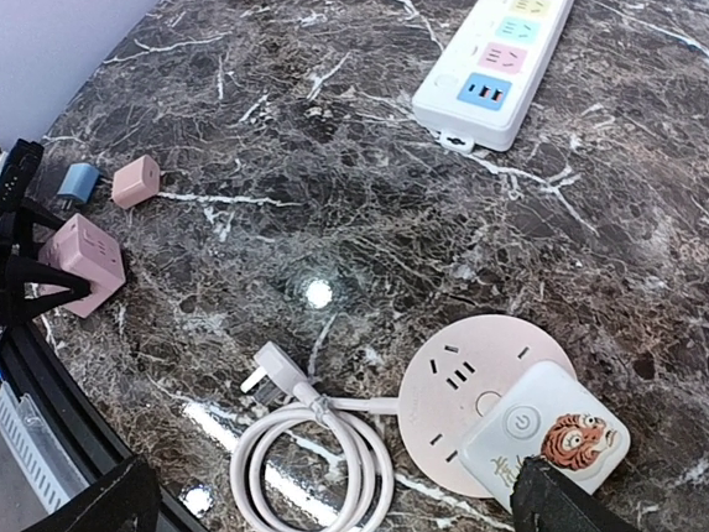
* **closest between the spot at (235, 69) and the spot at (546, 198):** The spot at (546, 198)
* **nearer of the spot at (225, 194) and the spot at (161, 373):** The spot at (161, 373)
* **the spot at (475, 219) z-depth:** 28.4 centimetres
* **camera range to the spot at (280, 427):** 25.6 centimetres
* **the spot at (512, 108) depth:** 27.5 centimetres
